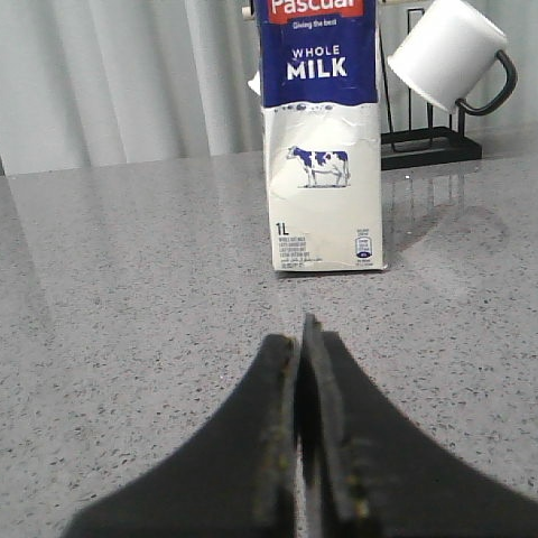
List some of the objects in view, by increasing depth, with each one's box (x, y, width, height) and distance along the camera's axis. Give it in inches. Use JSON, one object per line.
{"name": "milk carton", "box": [256, 0, 127, 271], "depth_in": 12.8}
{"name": "white mug", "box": [388, 0, 130, 115], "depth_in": 21.1}
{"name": "black metal mug rack", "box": [380, 8, 102, 162], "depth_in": 26.5}

